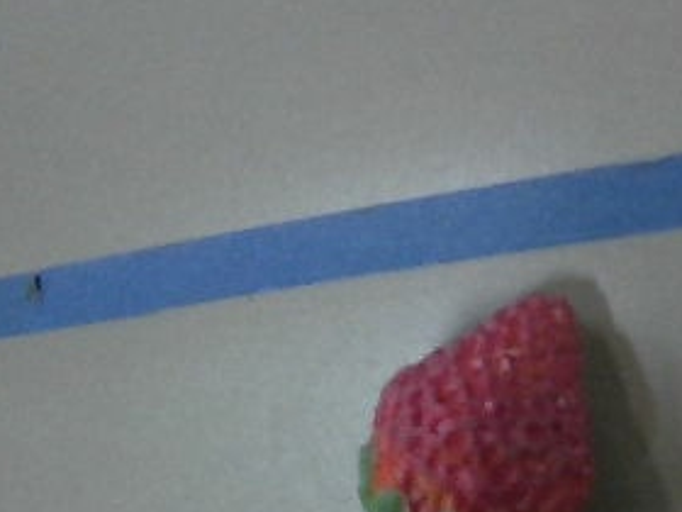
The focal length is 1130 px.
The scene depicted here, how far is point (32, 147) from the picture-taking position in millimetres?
190

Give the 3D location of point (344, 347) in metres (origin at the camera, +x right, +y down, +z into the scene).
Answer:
(0.001, 0.014, 0.172)

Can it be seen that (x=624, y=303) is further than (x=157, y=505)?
No

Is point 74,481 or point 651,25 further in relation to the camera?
point 74,481

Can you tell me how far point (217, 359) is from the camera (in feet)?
0.59

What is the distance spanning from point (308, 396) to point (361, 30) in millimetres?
55

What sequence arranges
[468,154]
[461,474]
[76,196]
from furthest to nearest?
[76,196] → [468,154] → [461,474]

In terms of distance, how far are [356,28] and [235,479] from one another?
0.07m

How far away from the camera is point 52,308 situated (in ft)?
0.63

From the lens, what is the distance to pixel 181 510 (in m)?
0.19

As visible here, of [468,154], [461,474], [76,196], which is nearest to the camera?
[461,474]

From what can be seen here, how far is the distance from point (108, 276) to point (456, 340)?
0.06 meters

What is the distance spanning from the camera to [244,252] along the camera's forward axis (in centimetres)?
17.7

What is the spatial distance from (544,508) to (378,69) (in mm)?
67

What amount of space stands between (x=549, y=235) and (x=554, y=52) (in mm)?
25

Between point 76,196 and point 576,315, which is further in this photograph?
point 76,196

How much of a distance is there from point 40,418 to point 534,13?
0.10 metres

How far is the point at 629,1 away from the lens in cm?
15.1

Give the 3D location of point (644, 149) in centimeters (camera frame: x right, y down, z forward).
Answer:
(4.1, -1.5, 15.2)

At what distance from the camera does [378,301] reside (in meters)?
0.17

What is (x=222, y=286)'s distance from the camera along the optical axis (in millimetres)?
179

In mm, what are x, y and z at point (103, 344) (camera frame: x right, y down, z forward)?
(-38, 15, 189)

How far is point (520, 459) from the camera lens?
0.452 ft
